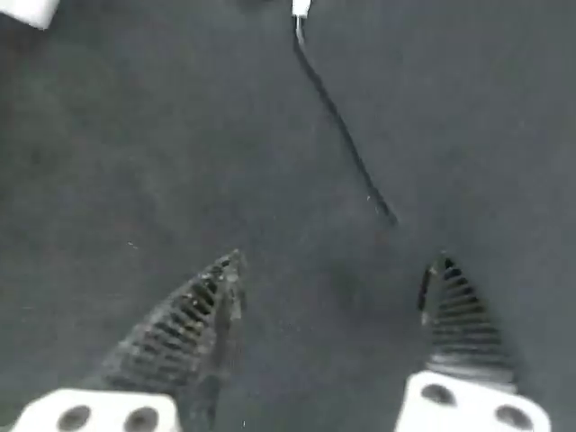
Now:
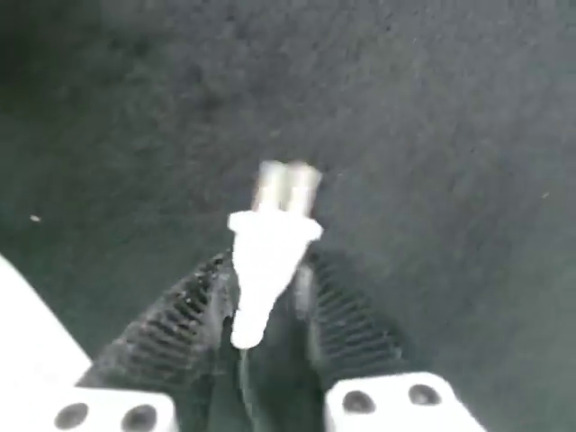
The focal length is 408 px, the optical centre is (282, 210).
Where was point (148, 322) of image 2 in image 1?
on the gripper
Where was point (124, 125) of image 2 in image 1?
out of view
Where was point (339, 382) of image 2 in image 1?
on the gripper
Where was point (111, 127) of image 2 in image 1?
out of view
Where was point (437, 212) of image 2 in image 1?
out of view
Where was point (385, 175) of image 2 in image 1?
out of view
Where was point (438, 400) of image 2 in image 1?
on the gripper
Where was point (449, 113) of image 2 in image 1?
out of view
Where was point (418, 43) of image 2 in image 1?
out of view
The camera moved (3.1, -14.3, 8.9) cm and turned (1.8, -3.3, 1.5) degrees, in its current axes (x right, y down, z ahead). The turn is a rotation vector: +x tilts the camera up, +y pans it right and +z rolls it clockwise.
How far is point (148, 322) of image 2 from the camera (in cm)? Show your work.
Same point in image 1: it moves with the camera, so can't triangulate
Depth ≈ 9.4 cm
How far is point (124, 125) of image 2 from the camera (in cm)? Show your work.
Same point in image 1: out of view, so can't triangulate
Depth ≈ 11.4 cm
